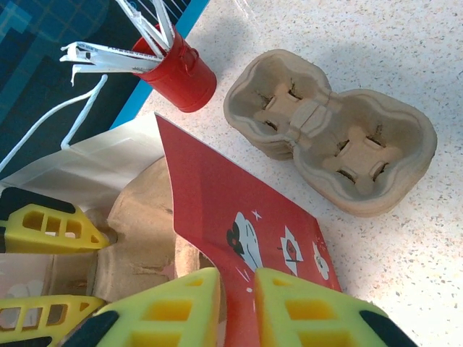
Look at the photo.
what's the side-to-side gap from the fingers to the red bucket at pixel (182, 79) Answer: Approximately 8.0 cm left.
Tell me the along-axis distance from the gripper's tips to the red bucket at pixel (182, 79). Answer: That'd be 38.8 cm.
